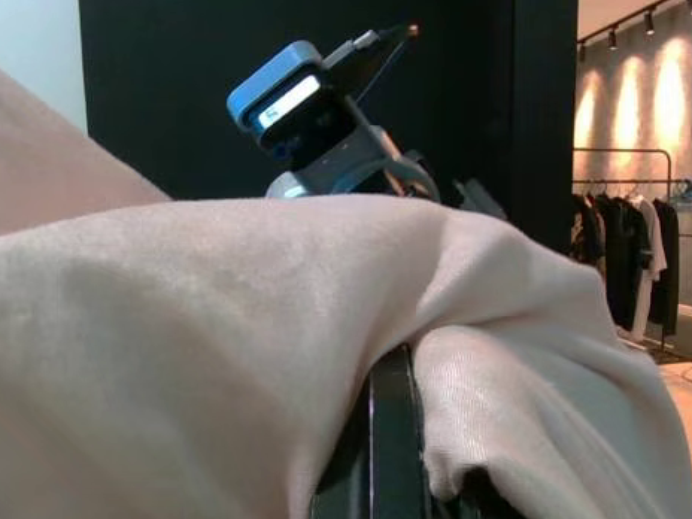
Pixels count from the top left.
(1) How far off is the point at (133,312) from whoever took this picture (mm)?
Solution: Roughly 74mm
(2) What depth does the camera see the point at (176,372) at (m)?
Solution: Roughly 0.08m
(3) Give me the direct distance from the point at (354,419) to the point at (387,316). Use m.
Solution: Roughly 0.02m
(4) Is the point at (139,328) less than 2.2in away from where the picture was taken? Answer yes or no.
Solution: No
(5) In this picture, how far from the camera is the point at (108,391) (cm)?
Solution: Roughly 7cm
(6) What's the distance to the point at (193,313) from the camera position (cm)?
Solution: Roughly 8cm
